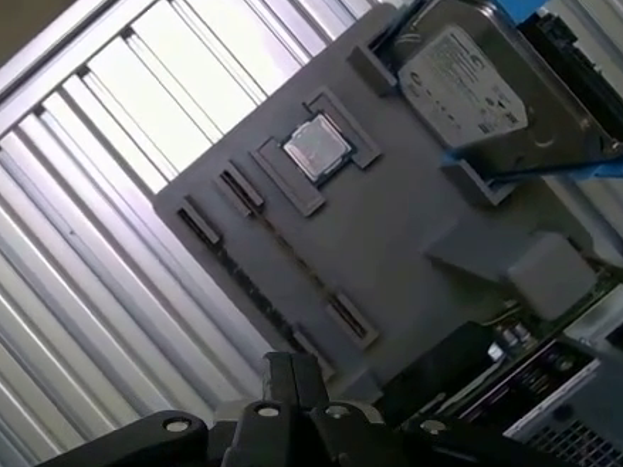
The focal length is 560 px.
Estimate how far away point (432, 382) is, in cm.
30.4
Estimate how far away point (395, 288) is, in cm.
36.6
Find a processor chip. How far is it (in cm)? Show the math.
Position in the image: (317, 148)
Edges: (299, 126), (337, 169)
Size in pixels = √((337 - 299)² + (169 - 126)²) = 57 px
True size ≈ 3.6 cm
Distance from the camera = focal length · true size / size in pixels = 560 · 3.6 / 57 = 35.4 cm
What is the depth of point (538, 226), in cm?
36.5
